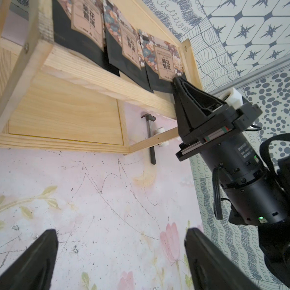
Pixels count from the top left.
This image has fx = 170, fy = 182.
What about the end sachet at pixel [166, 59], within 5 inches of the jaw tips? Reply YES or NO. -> NO.
